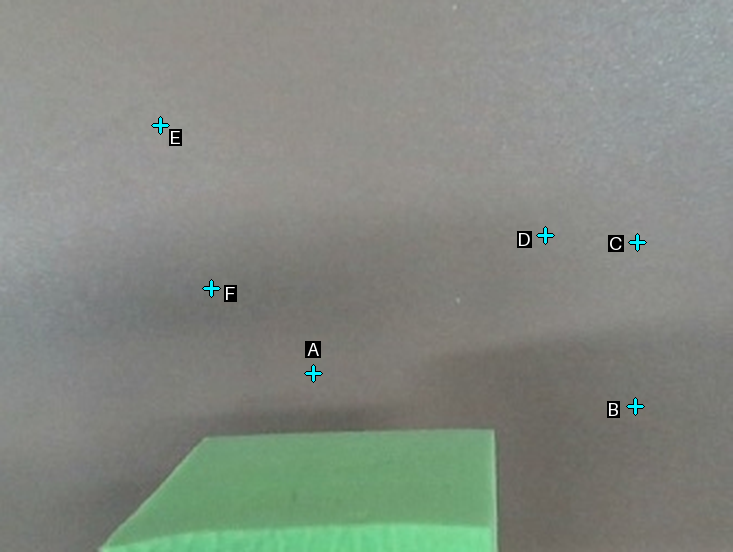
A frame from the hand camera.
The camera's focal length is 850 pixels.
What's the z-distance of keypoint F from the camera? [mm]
About 245 millimetres
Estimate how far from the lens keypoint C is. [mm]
About 226 millimetres
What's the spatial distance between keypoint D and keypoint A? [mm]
About 76 millimetres
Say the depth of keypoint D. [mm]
About 229 millimetres
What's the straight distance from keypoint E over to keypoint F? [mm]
About 48 millimetres
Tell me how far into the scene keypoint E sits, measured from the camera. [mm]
About 241 millimetres
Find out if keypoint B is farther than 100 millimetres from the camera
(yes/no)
Yes
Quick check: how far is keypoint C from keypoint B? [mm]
About 46 millimetres
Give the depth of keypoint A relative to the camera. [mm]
About 244 millimetres
